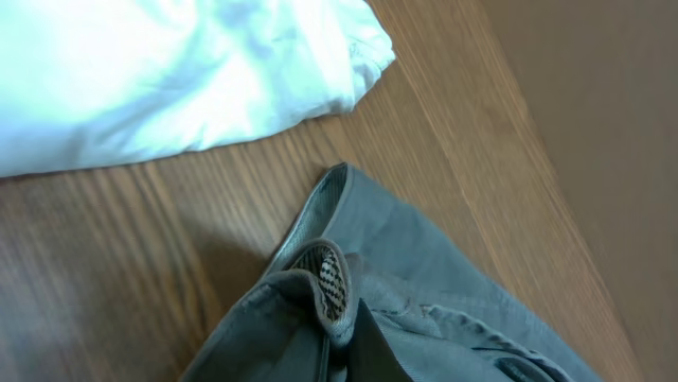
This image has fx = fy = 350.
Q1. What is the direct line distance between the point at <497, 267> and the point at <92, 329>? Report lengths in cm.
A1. Straight line: 29.5 centimeters.

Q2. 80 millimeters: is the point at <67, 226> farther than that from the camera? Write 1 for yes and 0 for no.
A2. 1

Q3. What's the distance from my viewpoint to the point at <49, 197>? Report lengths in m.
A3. Depth: 0.155 meters.

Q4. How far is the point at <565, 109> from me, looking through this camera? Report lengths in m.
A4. The depth is 0.354 meters.

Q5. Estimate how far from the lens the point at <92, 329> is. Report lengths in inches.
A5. 6.0 inches, roughly.

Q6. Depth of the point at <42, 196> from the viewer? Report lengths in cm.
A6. About 15.4 centimeters from the camera.

